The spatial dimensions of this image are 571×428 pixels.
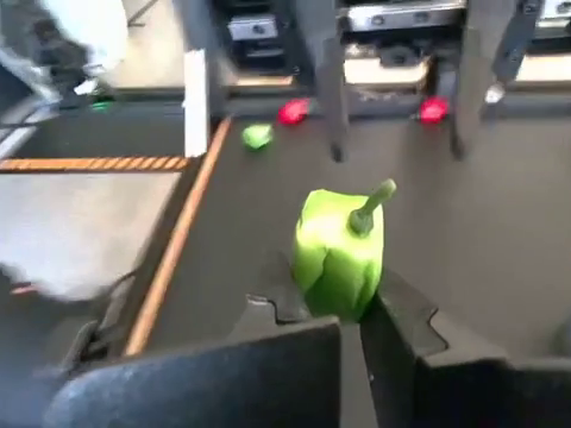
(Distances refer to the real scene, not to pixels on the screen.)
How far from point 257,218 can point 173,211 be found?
4.17 inches

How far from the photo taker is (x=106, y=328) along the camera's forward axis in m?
0.370

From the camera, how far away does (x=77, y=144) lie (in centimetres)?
61.6

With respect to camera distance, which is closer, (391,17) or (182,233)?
(391,17)

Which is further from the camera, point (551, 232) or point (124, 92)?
point (124, 92)

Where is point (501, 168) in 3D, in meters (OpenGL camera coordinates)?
(0.291, 0.062, -0.498)

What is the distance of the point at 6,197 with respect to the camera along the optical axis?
534 millimetres

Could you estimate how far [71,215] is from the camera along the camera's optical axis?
0.498 m

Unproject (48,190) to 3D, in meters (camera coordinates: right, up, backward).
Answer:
(-0.314, 0.031, -0.537)

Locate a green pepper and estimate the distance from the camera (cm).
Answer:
(340, 252), 8.5 cm

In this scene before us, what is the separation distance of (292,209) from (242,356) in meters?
0.426

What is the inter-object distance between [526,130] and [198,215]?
49.5cm

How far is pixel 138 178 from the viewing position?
1.775ft

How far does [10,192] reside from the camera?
54.2 centimetres

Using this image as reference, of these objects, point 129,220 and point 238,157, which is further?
point 238,157

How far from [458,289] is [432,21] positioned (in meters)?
0.278

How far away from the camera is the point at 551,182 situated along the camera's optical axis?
46.9 centimetres

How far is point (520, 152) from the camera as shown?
51.9 cm
